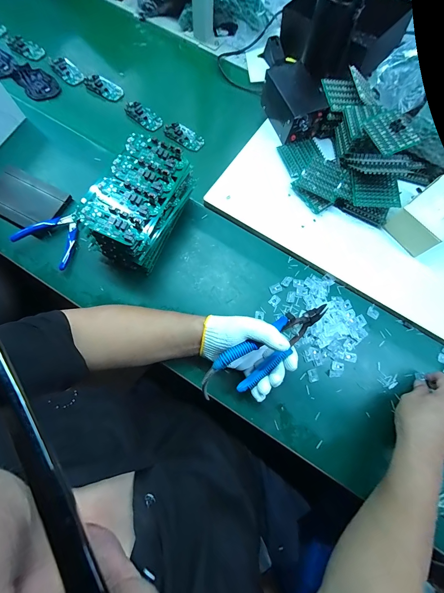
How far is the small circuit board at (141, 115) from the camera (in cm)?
59.0
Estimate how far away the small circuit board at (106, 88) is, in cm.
60.0
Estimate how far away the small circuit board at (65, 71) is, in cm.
60.0
